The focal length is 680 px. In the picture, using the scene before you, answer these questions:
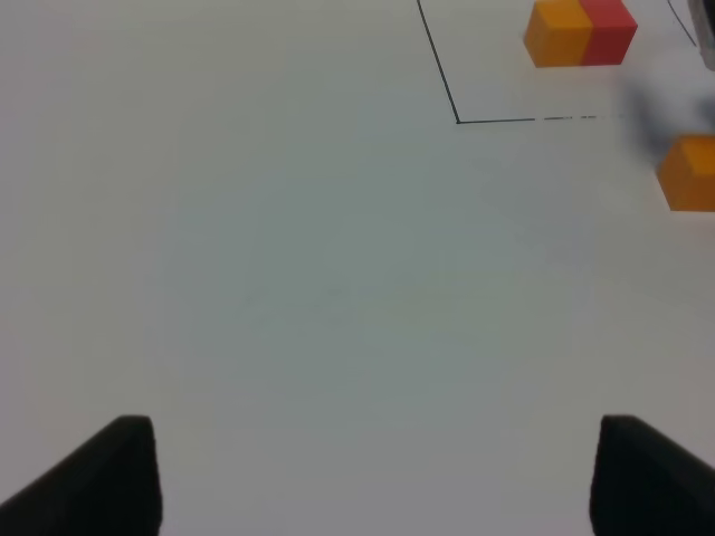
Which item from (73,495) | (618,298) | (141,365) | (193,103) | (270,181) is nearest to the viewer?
(73,495)

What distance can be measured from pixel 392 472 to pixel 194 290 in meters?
0.157

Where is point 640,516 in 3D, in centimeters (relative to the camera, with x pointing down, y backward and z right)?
(3.6, -10.0, 4.0)

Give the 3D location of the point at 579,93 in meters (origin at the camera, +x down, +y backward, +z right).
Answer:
(-0.146, -0.556, 0.175)

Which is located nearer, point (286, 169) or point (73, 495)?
point (73, 495)

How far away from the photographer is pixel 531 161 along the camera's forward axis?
0.497 m

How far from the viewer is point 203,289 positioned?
0.399 m

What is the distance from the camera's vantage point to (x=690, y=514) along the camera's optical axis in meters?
0.093

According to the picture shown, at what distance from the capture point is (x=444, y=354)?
0.381 metres

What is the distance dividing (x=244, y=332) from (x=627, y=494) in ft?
0.976

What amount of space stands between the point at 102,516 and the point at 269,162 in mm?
389

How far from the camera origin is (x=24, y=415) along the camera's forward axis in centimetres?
33.8

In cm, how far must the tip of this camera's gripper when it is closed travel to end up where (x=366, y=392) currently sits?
24.1

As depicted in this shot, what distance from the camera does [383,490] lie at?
1.077 ft

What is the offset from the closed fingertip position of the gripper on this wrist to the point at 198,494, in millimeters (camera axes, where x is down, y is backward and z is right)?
(74, -196, -81)

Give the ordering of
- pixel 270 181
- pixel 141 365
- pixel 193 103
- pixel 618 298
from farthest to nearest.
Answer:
pixel 193 103, pixel 270 181, pixel 618 298, pixel 141 365

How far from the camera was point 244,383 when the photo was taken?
36.0 centimetres

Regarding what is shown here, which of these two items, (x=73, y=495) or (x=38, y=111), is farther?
(x=38, y=111)

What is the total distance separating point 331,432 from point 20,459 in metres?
0.147

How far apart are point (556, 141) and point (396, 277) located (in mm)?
190

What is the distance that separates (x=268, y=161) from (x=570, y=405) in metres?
0.257

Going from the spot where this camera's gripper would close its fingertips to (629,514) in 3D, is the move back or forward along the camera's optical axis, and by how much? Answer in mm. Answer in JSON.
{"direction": "back", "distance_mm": 21}

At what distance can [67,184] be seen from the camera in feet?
1.463

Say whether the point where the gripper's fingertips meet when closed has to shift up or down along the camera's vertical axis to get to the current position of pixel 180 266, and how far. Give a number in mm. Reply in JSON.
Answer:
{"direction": "up", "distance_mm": 34}

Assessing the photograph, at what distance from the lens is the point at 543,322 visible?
1.319 ft

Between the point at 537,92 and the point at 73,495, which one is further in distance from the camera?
the point at 537,92

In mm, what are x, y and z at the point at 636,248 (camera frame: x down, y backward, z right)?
(-16, -448, 179)
